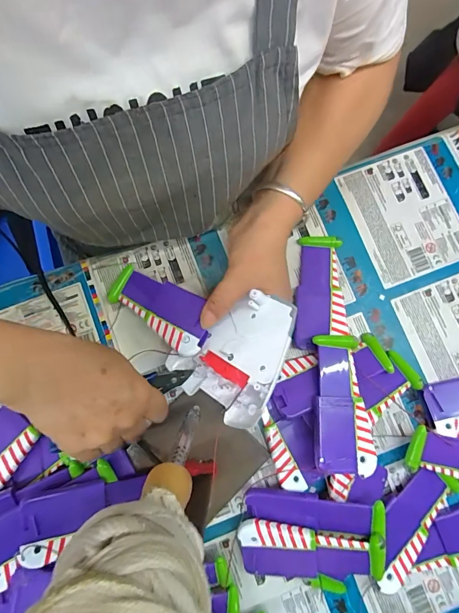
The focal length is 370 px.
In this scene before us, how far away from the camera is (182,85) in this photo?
226 millimetres

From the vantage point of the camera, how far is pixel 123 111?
0.226 metres

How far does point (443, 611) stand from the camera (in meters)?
0.338

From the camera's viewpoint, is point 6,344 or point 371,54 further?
point 371,54

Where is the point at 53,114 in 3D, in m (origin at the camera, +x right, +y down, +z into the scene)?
(-0.102, -0.111, 0.214)

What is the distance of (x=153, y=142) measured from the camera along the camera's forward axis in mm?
245

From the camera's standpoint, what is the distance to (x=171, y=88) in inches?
8.88

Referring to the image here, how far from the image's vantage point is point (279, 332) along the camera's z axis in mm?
303

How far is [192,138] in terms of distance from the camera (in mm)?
246

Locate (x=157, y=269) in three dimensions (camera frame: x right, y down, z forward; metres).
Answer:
(-0.076, -0.039, 0.388)

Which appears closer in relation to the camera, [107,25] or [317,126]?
[107,25]

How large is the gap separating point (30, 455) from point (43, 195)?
0.781 feet

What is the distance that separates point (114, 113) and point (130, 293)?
0.592ft

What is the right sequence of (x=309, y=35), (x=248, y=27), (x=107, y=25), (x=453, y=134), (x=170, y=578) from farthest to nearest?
(x=453, y=134) → (x=309, y=35) → (x=248, y=27) → (x=107, y=25) → (x=170, y=578)

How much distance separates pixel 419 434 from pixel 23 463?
363 millimetres

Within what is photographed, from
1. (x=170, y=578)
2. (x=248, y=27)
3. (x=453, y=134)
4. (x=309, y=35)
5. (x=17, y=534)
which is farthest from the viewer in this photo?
(x=453, y=134)

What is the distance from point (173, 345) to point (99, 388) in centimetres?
8.5

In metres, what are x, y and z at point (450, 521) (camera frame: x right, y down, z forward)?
(0.203, 0.197, 0.340)

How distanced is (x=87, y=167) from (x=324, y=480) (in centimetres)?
32.5

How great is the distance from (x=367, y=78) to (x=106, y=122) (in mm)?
241

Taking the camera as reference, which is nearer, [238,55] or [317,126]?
[238,55]

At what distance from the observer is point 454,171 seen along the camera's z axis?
41.0 centimetres

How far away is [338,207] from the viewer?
401mm
